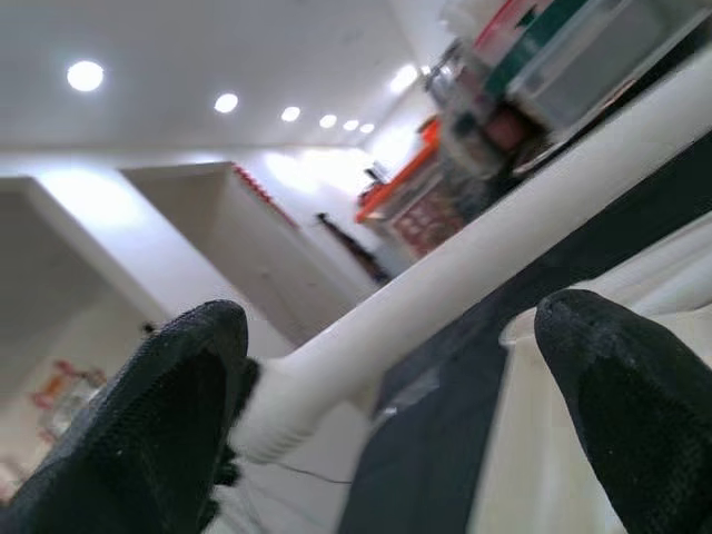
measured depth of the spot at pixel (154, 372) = 0.07 metres.
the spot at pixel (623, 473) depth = 0.07 metres.
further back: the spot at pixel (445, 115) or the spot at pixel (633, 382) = The spot at pixel (445, 115).
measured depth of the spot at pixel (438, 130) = 1.11 metres.
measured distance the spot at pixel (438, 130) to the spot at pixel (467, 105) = 0.09 metres.
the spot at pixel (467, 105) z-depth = 1.08 metres.
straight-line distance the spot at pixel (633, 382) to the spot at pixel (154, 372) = 0.07 metres.
